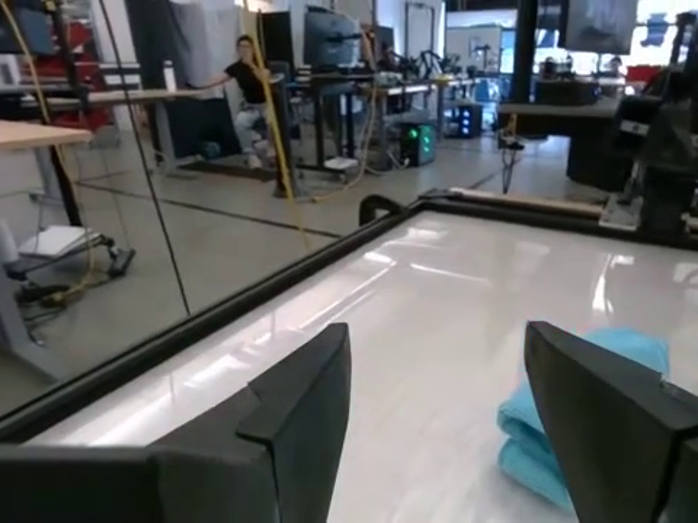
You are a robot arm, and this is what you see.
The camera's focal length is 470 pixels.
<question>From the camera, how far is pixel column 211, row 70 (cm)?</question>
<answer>451.4 cm</answer>
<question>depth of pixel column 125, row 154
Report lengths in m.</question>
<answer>4.971 m</answer>
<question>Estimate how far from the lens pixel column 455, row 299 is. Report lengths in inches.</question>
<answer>20.3 in</answer>
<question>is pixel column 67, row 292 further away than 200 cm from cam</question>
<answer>yep</answer>
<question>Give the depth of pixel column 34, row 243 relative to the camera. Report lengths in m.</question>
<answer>2.661 m</answer>
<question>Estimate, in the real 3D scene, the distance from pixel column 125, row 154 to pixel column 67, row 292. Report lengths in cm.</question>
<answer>295.9 cm</answer>
